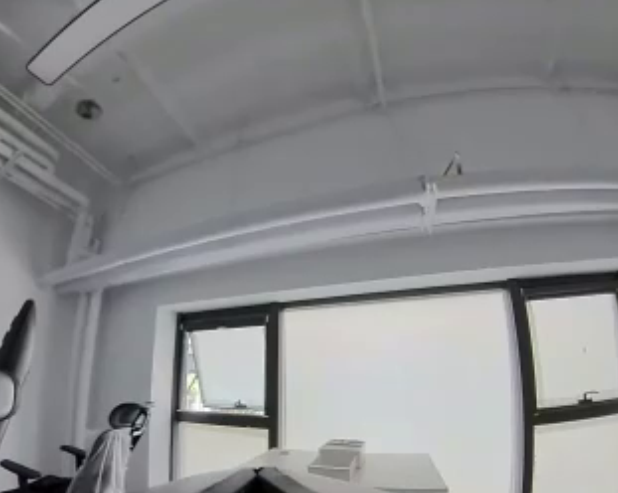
Could you work out the distance between the spot at pixel (x=102, y=267) and the small box at (x=340, y=456)?
a. 1.00 metres b. 1.99 metres
b
Could you work out the distance between the spot at pixel (x=42, y=490) and the spot at pixel (x=163, y=448)?
a. 7.61 metres b. 1.06 metres c. 2.04 metres d. 3.94 metres
b
Could you work out the distance between the spot at pixel (x=271, y=114) and the spot at pixel (x=322, y=112)?
a. 0.27 metres b. 0.43 metres
b
Could you work out the distance between the spot at pixel (x=460, y=110) and the spot at pixel (x=314, y=426)?
a. 2.45 metres b. 1.59 metres
a
Give me the range from the camera to the small box at (x=340, y=456).
a. 2.77 metres b. 1.12 metres c. 1.76 metres d. 0.71 metres
b
Which is the far one, the spot at pixel (x=322, y=112) or the spot at pixel (x=42, y=490)?
a. the spot at pixel (x=42, y=490) b. the spot at pixel (x=322, y=112)
b
